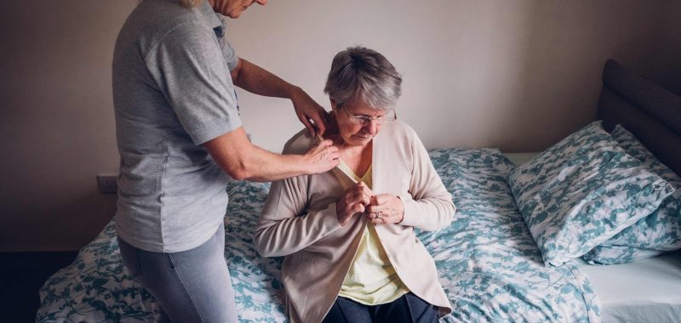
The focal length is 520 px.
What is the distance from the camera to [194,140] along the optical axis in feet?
3.60

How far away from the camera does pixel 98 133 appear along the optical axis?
2.63m

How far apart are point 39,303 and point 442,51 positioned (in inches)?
88.4

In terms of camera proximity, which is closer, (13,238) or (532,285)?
(532,285)

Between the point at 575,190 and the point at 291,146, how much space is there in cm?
106

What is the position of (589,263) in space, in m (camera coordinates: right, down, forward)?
(0.85, 0.35, 1.78)

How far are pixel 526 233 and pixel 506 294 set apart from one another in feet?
1.36

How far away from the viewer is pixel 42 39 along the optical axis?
2463 millimetres

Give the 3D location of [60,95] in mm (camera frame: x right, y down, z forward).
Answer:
(-1371, -324, 2551)

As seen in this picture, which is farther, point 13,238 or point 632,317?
point 13,238

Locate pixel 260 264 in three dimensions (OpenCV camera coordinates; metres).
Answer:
(-0.26, 0.34, 1.70)

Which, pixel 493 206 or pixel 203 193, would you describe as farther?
pixel 493 206

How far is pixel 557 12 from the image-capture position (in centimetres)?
248

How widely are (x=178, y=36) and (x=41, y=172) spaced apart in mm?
2056

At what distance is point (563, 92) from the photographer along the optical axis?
2633mm

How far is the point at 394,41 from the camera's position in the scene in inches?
99.4

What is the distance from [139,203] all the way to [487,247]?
1201mm

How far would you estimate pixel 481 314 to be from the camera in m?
1.57

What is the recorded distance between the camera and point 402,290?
1.54 meters

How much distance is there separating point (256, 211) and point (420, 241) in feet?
2.12

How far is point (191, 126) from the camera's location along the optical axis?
1.08 m

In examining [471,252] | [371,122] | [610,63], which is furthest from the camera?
[610,63]

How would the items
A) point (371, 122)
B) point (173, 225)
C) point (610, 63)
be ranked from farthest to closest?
1. point (610, 63)
2. point (371, 122)
3. point (173, 225)
